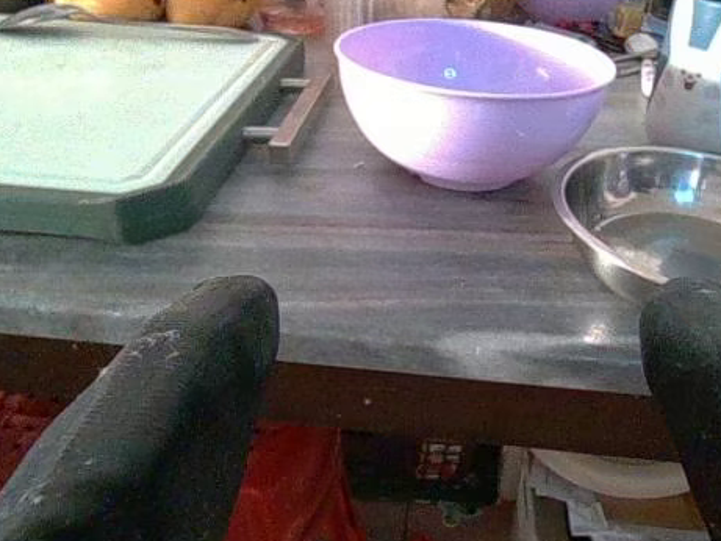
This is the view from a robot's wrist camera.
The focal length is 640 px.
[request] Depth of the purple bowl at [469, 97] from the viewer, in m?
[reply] 0.261 m
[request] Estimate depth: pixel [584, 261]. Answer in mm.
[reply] 269 mm
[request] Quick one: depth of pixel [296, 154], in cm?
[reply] 35.9 cm
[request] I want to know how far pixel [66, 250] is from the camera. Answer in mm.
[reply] 271 mm
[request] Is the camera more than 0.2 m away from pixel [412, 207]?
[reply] Yes
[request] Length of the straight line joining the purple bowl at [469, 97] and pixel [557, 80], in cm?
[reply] 10.9 cm
